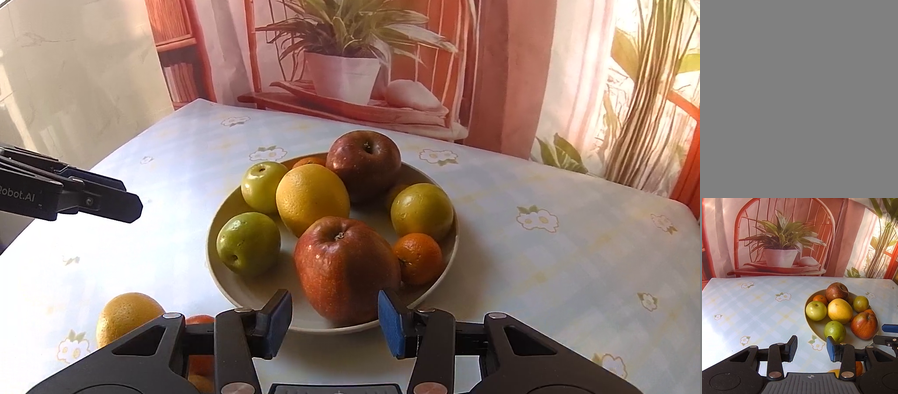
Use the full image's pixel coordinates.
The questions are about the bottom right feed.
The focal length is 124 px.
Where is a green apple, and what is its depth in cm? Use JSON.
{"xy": [835, 331], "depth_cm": 23.1}
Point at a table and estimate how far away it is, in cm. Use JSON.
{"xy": [748, 313], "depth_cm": 28.2}
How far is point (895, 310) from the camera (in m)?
0.38
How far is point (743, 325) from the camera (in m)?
0.26
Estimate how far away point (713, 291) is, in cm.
31.6
